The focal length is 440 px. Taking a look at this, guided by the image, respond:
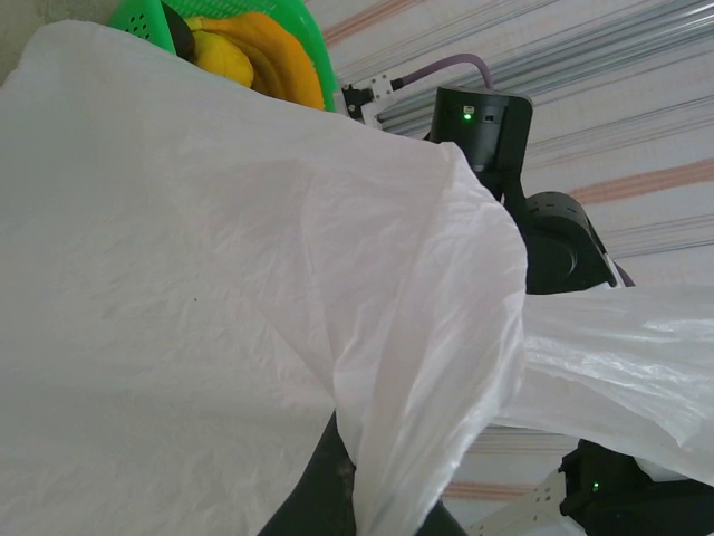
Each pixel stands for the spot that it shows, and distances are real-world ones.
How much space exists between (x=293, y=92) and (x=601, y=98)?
616 millimetres

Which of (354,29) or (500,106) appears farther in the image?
(354,29)

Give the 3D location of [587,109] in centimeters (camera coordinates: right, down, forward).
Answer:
(42.9, -28.3, 78.7)

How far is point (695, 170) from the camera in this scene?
0.707 meters

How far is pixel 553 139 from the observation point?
2.660 feet

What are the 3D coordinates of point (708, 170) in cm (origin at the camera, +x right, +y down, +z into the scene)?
(57.9, -15.4, 69.9)

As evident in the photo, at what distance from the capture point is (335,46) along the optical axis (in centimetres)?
71.4

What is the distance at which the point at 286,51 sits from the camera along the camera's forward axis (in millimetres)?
429

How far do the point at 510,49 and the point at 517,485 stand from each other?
2.618 feet

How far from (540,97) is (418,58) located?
25.1 centimetres

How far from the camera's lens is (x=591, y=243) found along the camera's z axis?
12.10 inches

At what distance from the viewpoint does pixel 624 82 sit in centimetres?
76.0

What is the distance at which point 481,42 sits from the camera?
749mm

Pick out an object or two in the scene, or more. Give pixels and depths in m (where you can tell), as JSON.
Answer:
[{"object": "white film", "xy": [201, 279]}, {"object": "basket", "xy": [136, 16], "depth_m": 0.316}]

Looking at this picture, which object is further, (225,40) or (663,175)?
(663,175)

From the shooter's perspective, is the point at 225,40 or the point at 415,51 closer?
the point at 225,40

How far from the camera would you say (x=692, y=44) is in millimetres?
715

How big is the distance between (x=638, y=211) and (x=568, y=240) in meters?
0.553
